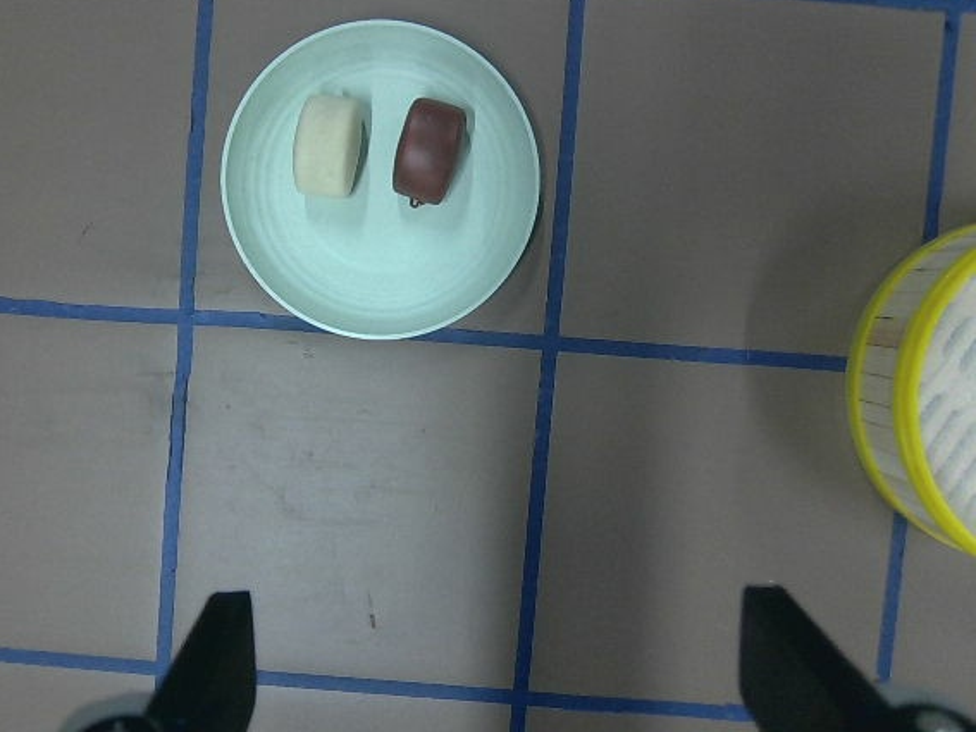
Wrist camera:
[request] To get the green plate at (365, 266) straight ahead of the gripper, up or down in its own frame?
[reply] Up.
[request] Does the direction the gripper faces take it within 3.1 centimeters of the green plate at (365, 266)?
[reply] No.
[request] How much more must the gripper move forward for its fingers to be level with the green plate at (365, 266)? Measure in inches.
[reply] 14.6 inches.
